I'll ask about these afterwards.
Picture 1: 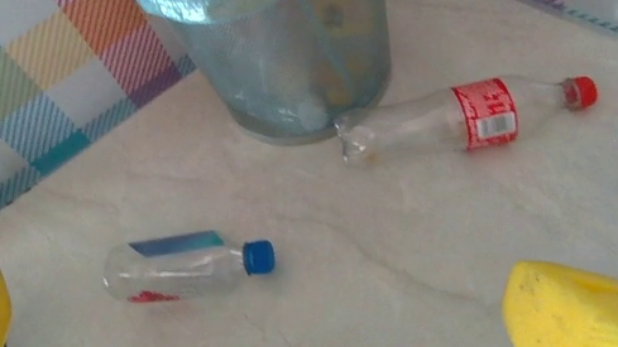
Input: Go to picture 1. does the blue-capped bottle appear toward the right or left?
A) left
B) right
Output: A)
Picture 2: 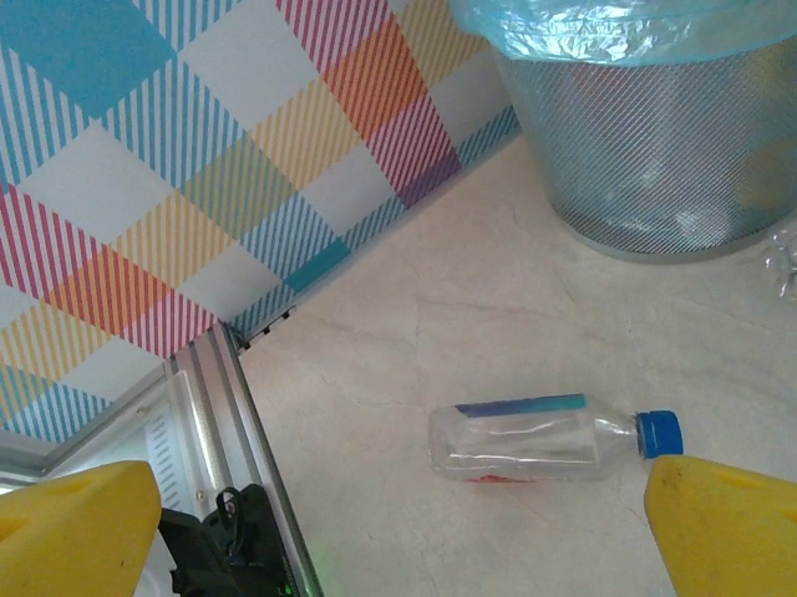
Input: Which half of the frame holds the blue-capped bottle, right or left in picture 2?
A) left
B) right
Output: B)
